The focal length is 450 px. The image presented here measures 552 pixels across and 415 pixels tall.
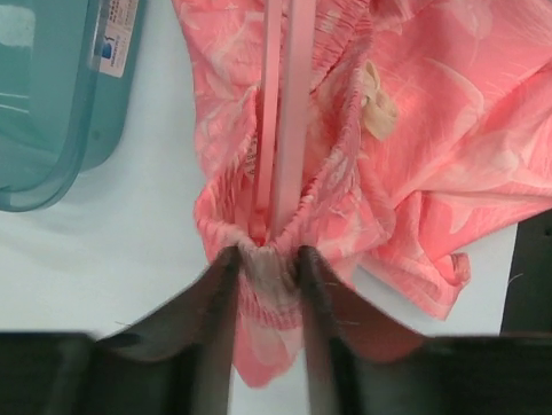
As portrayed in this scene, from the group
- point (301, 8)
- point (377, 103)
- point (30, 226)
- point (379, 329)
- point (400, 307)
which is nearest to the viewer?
point (379, 329)

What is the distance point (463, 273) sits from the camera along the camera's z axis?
0.29 m

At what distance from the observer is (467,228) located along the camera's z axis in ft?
0.89

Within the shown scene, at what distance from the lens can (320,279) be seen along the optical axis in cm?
11.0

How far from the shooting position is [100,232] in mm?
415

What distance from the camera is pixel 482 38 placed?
25.9 cm

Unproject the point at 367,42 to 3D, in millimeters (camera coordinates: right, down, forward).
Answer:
(55, -100, 267)

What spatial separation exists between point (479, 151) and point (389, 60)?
0.268 feet

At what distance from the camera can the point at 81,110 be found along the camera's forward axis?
30.6 cm

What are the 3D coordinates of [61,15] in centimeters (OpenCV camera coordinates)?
(-19.7, -17.6, 40.0)

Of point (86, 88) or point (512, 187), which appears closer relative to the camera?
point (512, 187)

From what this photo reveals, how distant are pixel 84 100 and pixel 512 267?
0.32 metres

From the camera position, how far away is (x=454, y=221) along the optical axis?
0.27 metres

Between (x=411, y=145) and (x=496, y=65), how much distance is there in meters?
0.07

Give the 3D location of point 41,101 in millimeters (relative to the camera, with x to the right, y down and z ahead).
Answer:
(-224, -102, 420)

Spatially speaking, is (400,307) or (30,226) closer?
(400,307)

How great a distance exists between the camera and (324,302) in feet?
0.31

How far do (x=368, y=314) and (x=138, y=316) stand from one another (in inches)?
14.31

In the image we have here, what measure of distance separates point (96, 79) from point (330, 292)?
28.2 cm

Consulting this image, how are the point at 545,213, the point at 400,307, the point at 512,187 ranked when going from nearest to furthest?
the point at 512,187 → the point at 545,213 → the point at 400,307

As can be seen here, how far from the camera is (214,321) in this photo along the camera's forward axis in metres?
0.09

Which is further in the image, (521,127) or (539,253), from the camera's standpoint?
(539,253)

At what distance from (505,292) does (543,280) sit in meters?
0.03
